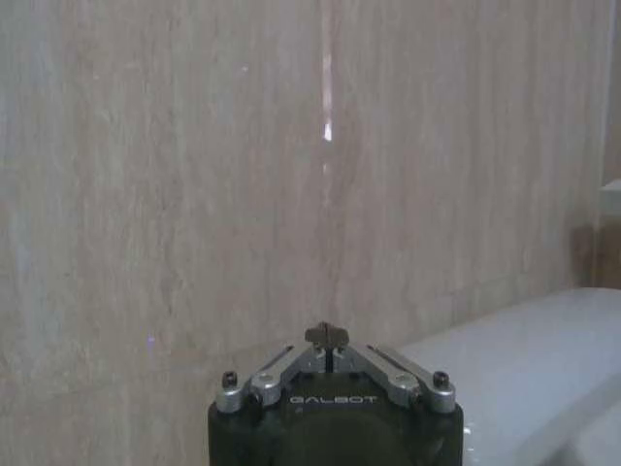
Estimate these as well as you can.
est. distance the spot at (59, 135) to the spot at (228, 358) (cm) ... 22
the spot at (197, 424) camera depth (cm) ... 33
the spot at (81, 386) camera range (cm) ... 28
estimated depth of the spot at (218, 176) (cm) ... 34
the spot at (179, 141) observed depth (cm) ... 32
